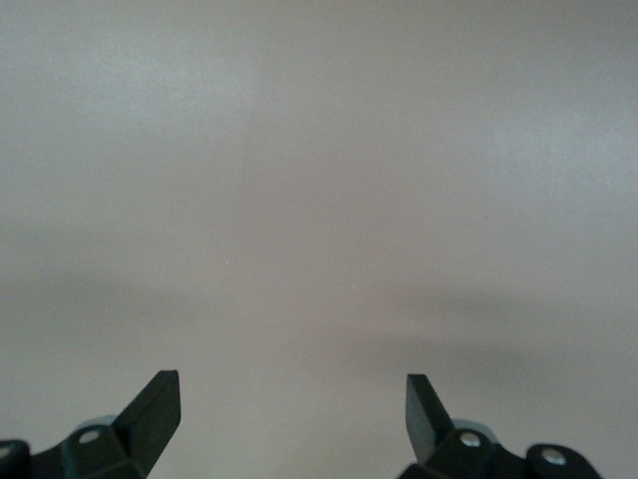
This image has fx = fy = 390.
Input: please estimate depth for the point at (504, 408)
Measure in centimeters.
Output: 48.6
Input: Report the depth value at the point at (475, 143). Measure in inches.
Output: 17.2
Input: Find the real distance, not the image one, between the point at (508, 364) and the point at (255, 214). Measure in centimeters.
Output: 36.3
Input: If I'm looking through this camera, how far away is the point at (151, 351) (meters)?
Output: 0.496
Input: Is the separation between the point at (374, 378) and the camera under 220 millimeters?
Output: no
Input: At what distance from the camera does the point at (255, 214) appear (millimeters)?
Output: 460
